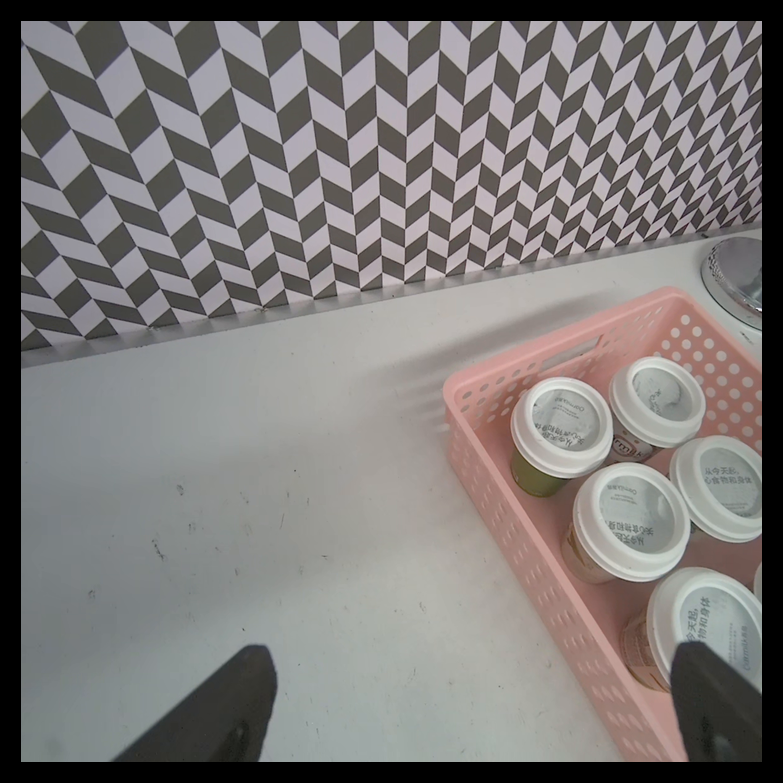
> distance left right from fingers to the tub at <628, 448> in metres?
Right 0.142 meters
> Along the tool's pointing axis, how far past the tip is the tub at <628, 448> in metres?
About 0.220 meters
